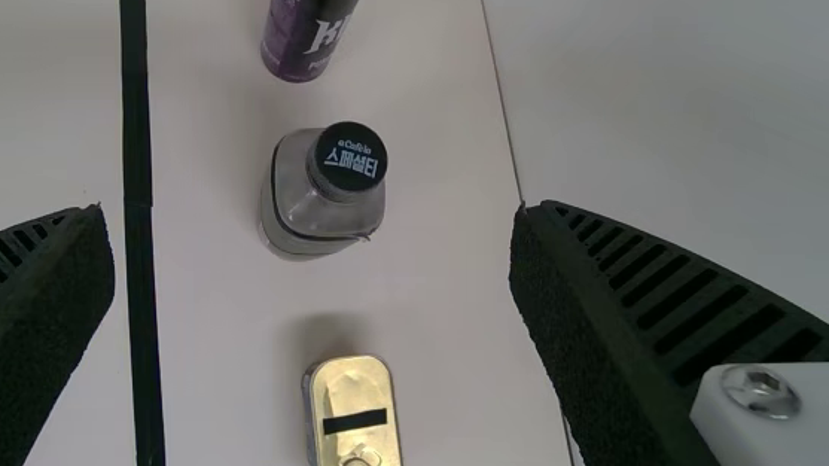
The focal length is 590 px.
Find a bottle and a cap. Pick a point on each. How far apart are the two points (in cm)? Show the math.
Bottle: at (325, 189), depth ≈ 29.7 cm
Cap: at (350, 160), depth ≈ 29.7 cm
Difference across the image ≈ 2.0 cm
Depth difference = 29.7 - 29.7 = 0.0 cm
Straight-line distance = √(difference across the image² + depth difference²) = √(2.0² + 0.0²) = 2.0 cm
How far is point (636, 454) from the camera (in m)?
0.065
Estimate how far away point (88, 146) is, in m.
0.424
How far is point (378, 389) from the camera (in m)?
0.386
